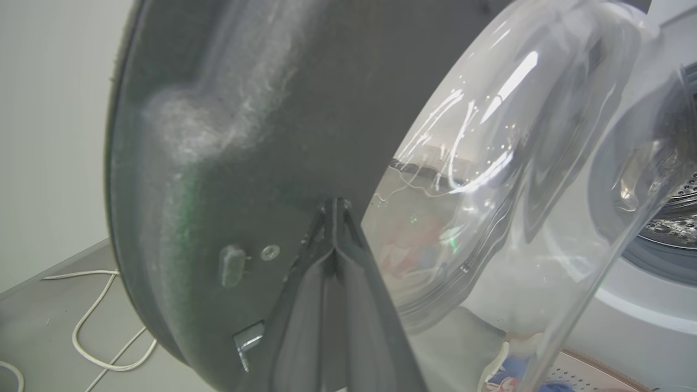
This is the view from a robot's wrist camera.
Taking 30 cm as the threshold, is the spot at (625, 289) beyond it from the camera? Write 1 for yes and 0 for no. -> 1
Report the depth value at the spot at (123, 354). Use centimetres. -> Maybe 53.5 cm.
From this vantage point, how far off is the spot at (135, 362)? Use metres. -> Close to 0.524 m.
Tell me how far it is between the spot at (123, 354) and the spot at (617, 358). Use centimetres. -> I'd say 97.0 cm.
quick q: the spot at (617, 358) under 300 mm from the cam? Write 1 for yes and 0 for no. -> 0
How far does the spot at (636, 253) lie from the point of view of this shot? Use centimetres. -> Approximately 39.0 cm.
